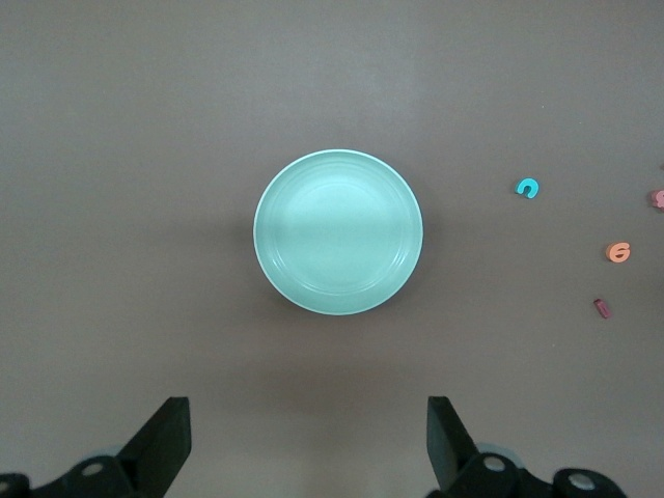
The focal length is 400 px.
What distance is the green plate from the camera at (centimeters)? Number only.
48.7
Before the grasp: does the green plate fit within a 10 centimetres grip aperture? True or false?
False
